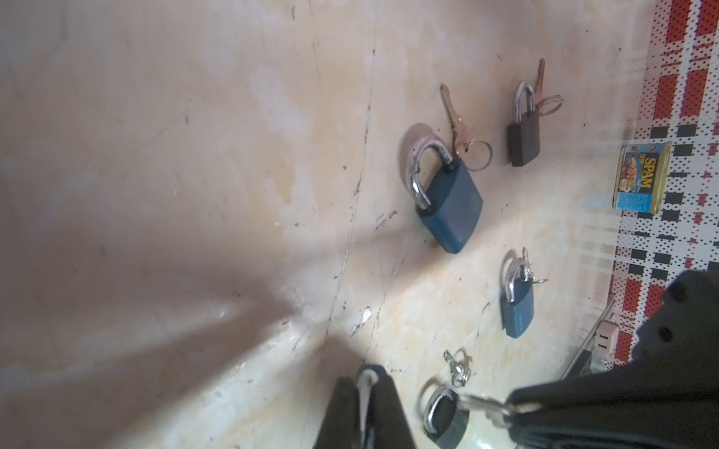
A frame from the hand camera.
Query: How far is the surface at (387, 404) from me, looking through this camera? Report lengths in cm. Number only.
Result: 7.8
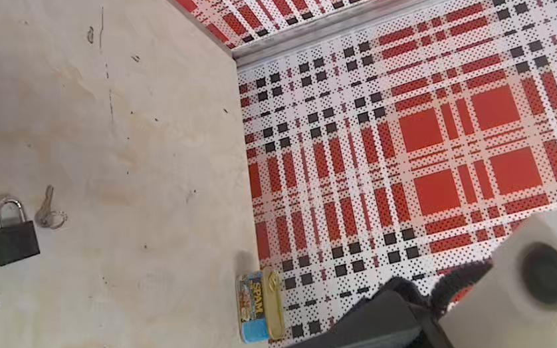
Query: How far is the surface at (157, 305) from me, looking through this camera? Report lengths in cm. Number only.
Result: 56.4
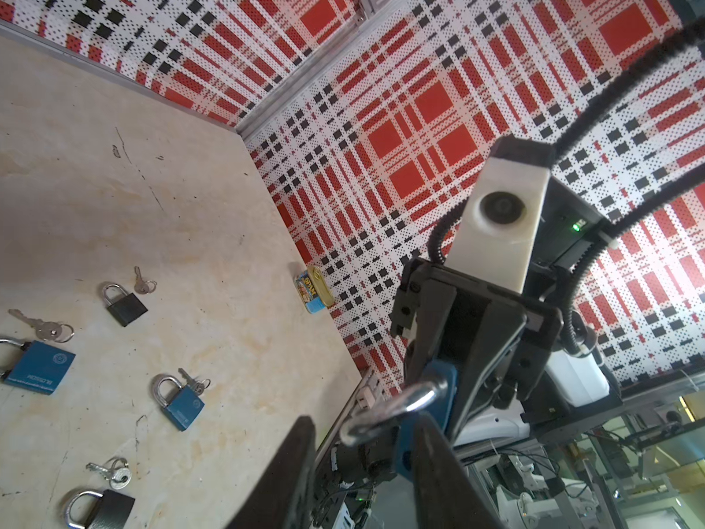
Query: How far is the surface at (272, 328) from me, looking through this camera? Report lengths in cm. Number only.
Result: 58.3
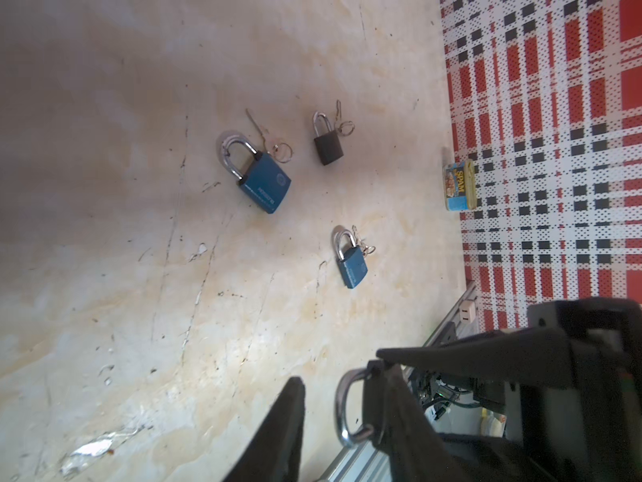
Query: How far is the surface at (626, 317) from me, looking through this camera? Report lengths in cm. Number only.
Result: 9.4
